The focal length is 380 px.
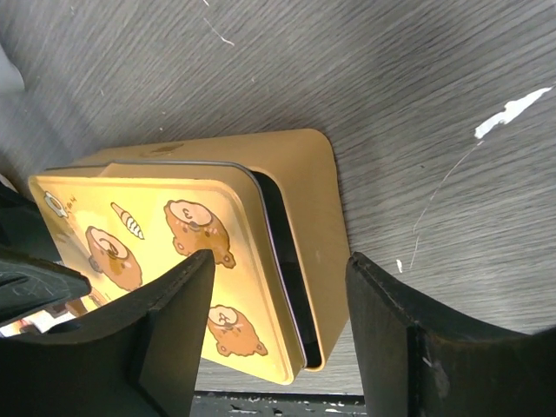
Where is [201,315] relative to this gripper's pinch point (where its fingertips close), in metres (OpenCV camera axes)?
(-0.026, 0.016, -0.022)

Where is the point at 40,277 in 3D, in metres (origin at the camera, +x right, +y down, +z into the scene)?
(-0.144, 0.042, 0.228)

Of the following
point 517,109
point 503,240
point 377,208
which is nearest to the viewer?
point 517,109

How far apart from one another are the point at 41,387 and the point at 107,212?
0.16 metres

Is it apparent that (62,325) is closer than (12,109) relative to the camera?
Yes

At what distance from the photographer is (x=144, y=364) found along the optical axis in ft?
0.26

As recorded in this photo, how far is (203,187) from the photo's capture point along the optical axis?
0.14m

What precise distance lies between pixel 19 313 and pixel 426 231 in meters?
0.24

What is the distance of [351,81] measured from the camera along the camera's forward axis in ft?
0.54

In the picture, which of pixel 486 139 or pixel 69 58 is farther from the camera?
pixel 69 58

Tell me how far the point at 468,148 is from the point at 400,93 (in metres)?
0.04

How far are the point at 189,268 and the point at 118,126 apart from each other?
6.84 inches

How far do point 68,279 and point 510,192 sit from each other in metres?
0.25

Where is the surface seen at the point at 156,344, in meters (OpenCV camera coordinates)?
(-0.027, 0.031, 0.085)

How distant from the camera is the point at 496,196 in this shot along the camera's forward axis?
158 millimetres

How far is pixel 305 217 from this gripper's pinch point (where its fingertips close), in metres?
0.02

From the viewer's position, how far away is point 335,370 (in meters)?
0.27

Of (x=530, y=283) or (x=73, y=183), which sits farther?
(x=73, y=183)

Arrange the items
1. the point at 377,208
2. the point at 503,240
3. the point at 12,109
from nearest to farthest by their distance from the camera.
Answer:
the point at 503,240 < the point at 377,208 < the point at 12,109

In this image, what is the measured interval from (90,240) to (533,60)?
0.770ft

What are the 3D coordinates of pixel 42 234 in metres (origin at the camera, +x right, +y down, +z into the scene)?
(-0.173, 0.019, 0.276)

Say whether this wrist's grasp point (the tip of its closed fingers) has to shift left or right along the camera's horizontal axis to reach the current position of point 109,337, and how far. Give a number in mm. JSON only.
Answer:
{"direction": "left", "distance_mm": 29}

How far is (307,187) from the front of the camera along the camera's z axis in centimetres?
16.1

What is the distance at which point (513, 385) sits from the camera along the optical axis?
0.04 meters

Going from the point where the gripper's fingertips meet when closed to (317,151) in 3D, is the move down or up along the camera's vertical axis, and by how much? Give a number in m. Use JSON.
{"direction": "up", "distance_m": 0.046}

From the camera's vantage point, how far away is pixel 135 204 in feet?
0.58

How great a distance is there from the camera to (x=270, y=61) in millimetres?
180
